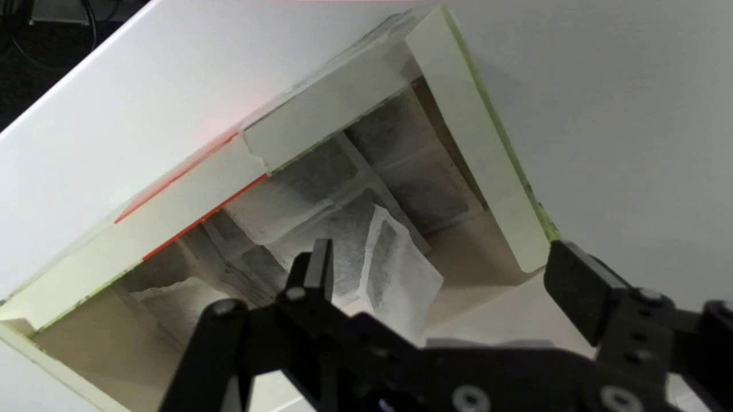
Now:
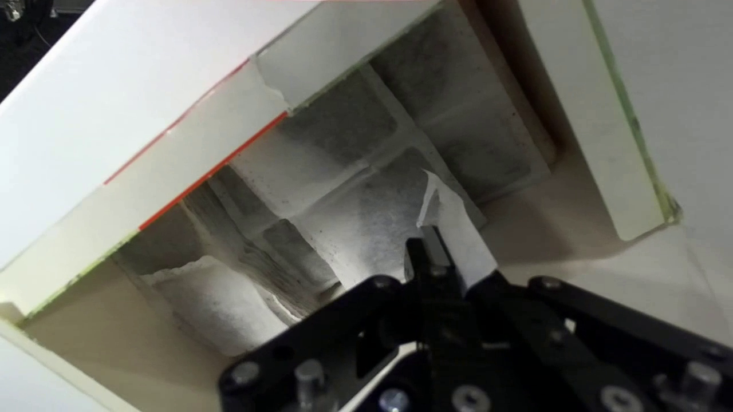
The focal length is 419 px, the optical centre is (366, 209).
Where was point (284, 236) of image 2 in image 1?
[260, 259]
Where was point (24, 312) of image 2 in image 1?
[35, 327]
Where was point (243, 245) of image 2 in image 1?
[224, 266]
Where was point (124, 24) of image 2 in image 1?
[120, 69]
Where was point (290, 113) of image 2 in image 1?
[268, 174]
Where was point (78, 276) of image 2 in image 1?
[86, 297]
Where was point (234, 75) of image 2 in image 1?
[226, 145]
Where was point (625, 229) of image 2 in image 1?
[525, 264]
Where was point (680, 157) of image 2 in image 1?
[598, 194]
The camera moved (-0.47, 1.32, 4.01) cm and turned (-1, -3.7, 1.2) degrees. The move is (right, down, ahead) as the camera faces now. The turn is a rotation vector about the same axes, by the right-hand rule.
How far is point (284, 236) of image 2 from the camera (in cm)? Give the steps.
Same point in image 1: (260, 259)
Lens distortion: small
Without the rotation = (260, 259) rotated by (1, 3.7, -1.2) degrees = (290, 253)
Parallax in y = 253 − 236 = 17 px
Pixels from centre = 253 − 209 = 44 px
Depth = (focal length × move down − pixels from centre × move ahead) / parallax = (419 × 1.32 − 44 × 4.01) / 17 = (553.08 − 176.44) / 17 = 376.64 / 17 = 22.2 cm
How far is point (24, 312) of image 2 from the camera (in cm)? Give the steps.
Same point in image 1: (35, 327)
Lens distortion: small
Without the rotation = (35, 327) rotated by (1, 3.7, -1.2) degrees = (81, 320)
Parallax in x = 81 − 24 = 57 px
Pixels from centre = 81 − 366 = -285 px
Depth = (focal length × move right − pixels from centre × move ahead) / parallax = (419 × (-0.47) − (-285) × 4.01) / 57 = (-196.93 − (-1142.85)) / 57 = 945.92 / 57 = 16.6 cm
